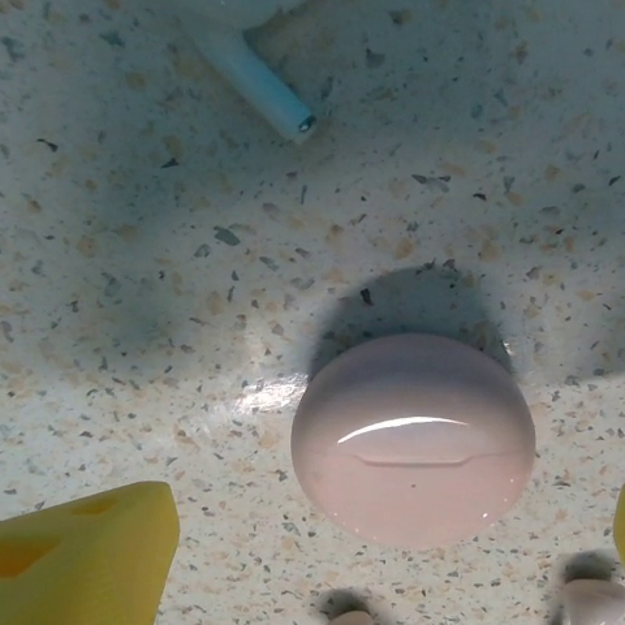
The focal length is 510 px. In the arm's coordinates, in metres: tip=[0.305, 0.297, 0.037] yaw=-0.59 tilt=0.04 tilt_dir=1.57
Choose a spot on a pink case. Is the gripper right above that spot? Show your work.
Pink case: pixel (412, 436)
Where the gripper would land: (395, 483)
Offset right in the image ~ 0.003 m
Offset up in the image ~ 0.012 m
Image right, in the arm's axes = (cos(yaw), sin(yaw)) = (cos(-0.59), sin(-0.59)) = (0.831, -0.556)
Image up, in the arm's axes = (-sin(yaw), cos(yaw)) = (0.556, 0.831)
Move = offset right * image right + offset up * image up = 0.003 * (0.831, -0.556) + 0.012 * (0.556, 0.831) = (0.009, 0.008) m
Goal = tip + move = (0.305, 0.297) + (0.009, 0.008) = (0.314, 0.305) m
Distance to move = sqrt(0.009**2 + 0.008**2) = 0.012 m
Lined up (within 0.02 m)? 0.012 < 0.02, so yes
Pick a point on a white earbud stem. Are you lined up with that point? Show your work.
White earbud stem: pixel (258, 85)
Where the gripper would land: (395, 483)
Offset right in the image ~ -0.022 m
Offset up in the image ~ 0.071 m
Image right, in the arm's axes = (cos(yaw), sin(yaw)) = (cos(-0.59), sin(-0.59)) = (0.831, -0.556)
Image up, in the arm's axes = (-sin(yaw), cos(yaw)) = (0.556, 0.831)
Move = offset right * image right + offset up * image up = -0.022 * (0.831, -0.556) + 0.071 * (0.556, 0.831) = (0.021, 0.071) m
Goal = tip + move = (0.305, 0.297) + (0.021, 0.071) = (0.326, 0.368) m
Distance to move = sqrt(0.021**2 + 0.071**2) = 0.074 m
Lined up (within 0.02 m)? 0.074 >= 0.02, so no
